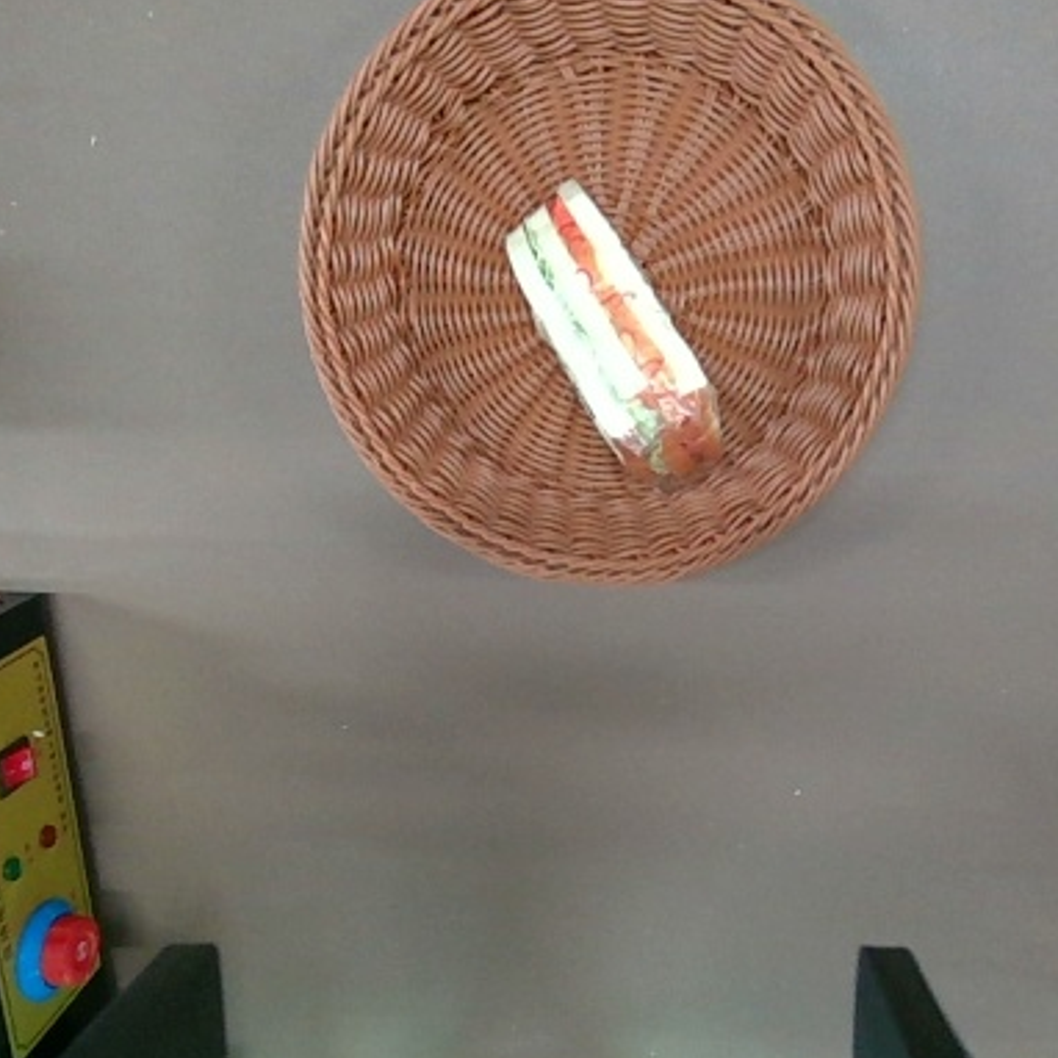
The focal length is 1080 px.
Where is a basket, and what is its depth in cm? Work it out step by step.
Location: (641, 70)
Edges: (303, 260), (918, 260)
Apparent size = 918 − 303 = 615 px
Real size ≈ 29.2 cm
Depth = focal length × real size / apparent size = 1080 × 29.2 / 615 = 51.3 cm
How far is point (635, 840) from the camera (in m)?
0.66
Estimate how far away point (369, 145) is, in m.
0.51
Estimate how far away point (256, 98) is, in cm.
54.1
